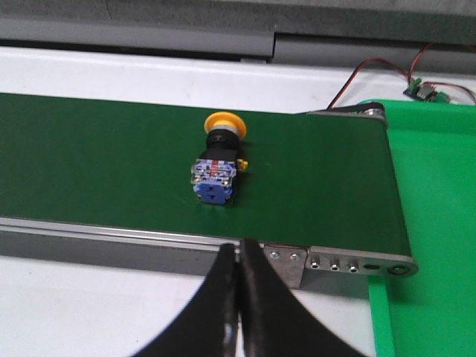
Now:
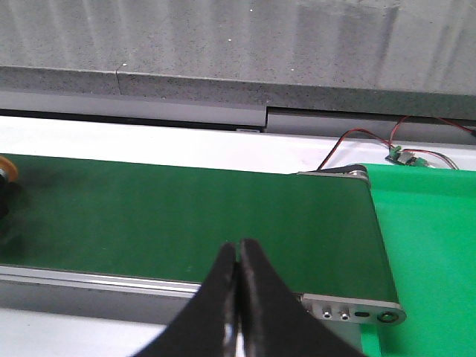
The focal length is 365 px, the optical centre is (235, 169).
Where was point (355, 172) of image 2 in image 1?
[371, 111]
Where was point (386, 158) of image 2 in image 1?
[404, 93]
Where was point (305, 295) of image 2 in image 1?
[312, 248]
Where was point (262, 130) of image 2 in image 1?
[269, 60]
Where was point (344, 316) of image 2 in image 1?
[353, 269]
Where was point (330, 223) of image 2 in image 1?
[341, 169]
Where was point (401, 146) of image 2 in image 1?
[422, 79]
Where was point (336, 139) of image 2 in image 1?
[351, 70]
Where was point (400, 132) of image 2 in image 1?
[422, 61]
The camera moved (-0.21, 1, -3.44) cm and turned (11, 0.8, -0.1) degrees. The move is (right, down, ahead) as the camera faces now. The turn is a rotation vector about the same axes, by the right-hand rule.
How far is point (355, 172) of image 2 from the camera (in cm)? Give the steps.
Match in image 1: (371, 111)
Lens distortion: small
Corrected for the turn = (371, 111) rotated by (-11, -0.8, 0.1) degrees = (364, 182)
Disparity in y = 182 - 172 = 10 px
Pixels from centre = 182 - 169 = 13 px
Depth = (focal length · move down - pixels from centre · move ahead) / disparity = (365 · 1 - 13 · (-3.44)) / 10 = (365 - (-44.72)) / 10 = 409.72 / 10 = 41.0 cm
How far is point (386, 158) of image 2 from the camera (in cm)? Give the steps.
Match in image 1: (404, 93)
Lens distortion: small
Corrected for the turn = (404, 93) rotated by (-11, -0.8, 0.1) degrees = (394, 165)
Disparity in x = 394 - 386 = 8 px, too small to triangulate
Depth by eye ≈ 53.6 cm
